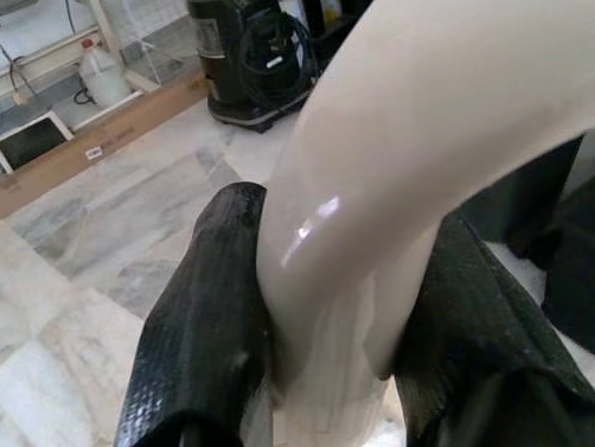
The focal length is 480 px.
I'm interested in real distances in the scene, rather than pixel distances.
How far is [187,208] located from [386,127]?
129.4cm

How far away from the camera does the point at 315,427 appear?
3.51 inches

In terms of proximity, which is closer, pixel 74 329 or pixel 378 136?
pixel 378 136

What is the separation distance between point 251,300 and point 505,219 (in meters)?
1.001

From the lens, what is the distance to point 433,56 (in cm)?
7.2

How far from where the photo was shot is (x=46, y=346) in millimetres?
1074

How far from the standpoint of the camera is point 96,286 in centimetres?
118.2

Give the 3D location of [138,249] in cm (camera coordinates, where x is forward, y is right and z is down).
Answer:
(124.8, -42.2, 6.9)

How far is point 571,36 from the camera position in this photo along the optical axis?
64mm

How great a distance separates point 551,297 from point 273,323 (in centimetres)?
95.6

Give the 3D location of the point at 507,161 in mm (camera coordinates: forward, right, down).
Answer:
(76, 33, -10)

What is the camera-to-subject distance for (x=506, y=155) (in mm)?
75

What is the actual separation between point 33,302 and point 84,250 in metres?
0.185

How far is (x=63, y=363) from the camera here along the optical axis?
3.385ft

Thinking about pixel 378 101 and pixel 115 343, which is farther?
pixel 115 343

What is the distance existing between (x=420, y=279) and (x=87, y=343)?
113.6cm

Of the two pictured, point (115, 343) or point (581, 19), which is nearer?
point (581, 19)

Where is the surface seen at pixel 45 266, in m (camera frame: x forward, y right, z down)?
(1.278, -0.692, 0.117)

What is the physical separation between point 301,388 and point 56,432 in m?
1.040

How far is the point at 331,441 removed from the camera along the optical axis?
0.312 ft

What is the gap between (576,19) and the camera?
63 millimetres
